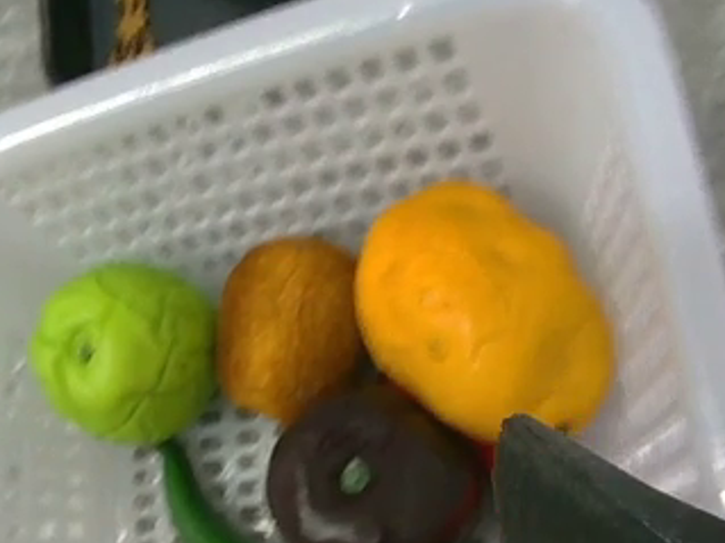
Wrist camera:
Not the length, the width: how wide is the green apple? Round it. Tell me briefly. 0.06 metres, roughly.
